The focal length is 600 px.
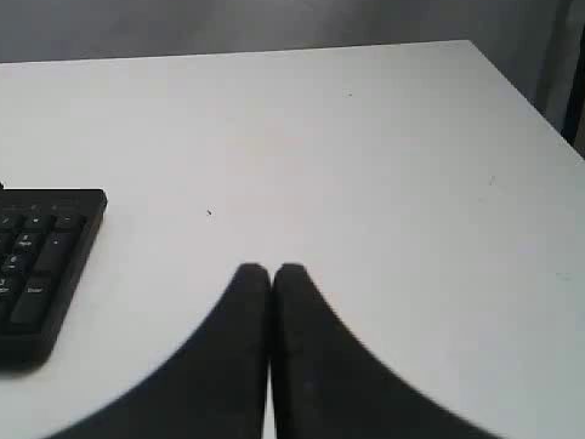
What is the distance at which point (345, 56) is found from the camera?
603mm

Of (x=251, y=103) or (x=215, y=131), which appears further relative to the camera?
(x=251, y=103)

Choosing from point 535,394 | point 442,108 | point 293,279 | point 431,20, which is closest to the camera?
point 293,279

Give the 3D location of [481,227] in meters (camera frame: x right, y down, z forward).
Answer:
(0.120, 0.004, 0.391)

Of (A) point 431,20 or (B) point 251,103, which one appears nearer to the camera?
(B) point 251,103

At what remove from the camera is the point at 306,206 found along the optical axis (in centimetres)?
40.5

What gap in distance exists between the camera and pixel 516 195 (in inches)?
16.46

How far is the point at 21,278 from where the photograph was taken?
318mm

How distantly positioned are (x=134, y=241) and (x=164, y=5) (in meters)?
0.46

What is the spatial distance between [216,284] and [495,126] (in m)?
0.28

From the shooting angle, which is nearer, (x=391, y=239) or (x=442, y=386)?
(x=442, y=386)

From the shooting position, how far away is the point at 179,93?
53.4 centimetres

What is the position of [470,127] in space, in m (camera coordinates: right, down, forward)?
(0.144, -0.075, 0.490)

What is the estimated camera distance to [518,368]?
12.10 inches

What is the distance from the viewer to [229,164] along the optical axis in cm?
44.5

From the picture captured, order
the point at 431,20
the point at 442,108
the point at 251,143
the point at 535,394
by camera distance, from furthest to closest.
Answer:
the point at 431,20
the point at 442,108
the point at 251,143
the point at 535,394

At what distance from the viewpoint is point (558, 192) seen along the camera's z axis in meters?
0.42

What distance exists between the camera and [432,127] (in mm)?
489

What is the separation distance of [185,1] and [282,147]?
36.7 cm

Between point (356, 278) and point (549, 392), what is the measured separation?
111 mm

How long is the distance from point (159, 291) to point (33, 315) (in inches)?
2.70

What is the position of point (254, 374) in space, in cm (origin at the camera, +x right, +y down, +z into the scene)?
(-0.5, 1.9, 7.7)

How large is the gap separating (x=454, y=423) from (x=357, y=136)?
16.68 inches
